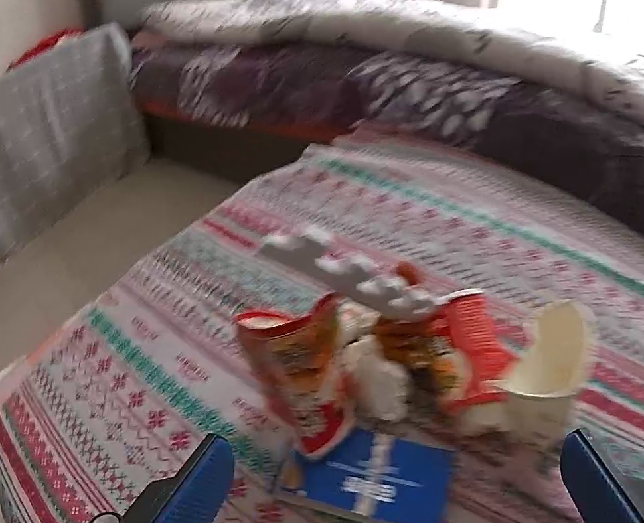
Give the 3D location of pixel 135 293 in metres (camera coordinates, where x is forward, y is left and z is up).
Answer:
(0.377, 0.186, -0.025)

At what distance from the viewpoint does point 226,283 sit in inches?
14.76

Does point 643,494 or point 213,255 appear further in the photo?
point 213,255

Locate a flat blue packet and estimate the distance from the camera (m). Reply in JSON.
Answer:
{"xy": [380, 476], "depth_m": 0.209}

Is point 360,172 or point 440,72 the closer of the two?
point 360,172

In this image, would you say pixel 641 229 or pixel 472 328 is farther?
pixel 641 229

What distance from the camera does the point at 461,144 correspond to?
1.824 feet

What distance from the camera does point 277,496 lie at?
0.215 meters

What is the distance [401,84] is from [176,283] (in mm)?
463

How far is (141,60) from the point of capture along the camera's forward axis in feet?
3.762

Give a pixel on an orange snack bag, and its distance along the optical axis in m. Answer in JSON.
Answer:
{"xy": [300, 370], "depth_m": 0.201}

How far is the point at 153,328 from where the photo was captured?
13.46 inches

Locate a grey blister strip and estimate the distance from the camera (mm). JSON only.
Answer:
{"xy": [353, 277], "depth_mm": 214}

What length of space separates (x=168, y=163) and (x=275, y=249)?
1.252m

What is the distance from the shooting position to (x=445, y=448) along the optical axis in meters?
0.233

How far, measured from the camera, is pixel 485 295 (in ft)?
1.085

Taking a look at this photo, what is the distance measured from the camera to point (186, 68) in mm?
977

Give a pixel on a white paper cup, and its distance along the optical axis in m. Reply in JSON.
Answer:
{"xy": [552, 370], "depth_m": 0.197}

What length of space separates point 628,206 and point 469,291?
33.8 centimetres

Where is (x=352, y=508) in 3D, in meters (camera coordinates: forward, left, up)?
(0.195, -0.013, -0.135)

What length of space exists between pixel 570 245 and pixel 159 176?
1.193m

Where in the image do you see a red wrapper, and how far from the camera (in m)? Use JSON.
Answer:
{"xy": [473, 337], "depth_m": 0.251}
